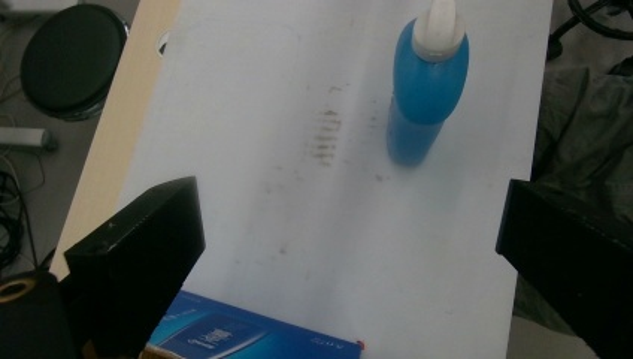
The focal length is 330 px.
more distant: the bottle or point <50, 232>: point <50, 232>
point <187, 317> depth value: 30.4 centimeters
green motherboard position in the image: not in the image
